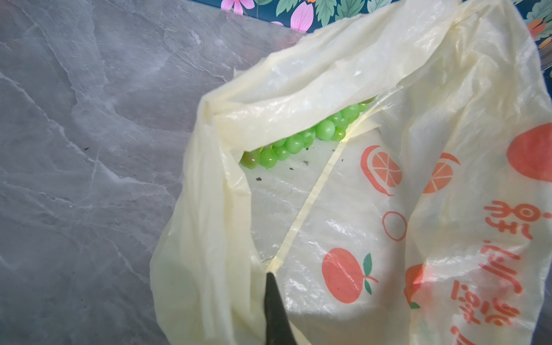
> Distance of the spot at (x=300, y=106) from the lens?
~106 mm
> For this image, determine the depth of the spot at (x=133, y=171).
~171 mm
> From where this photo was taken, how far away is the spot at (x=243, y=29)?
~305 mm
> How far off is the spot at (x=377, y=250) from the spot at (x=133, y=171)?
~249 mm
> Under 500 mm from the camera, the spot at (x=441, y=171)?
yes
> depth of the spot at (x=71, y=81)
~189 mm
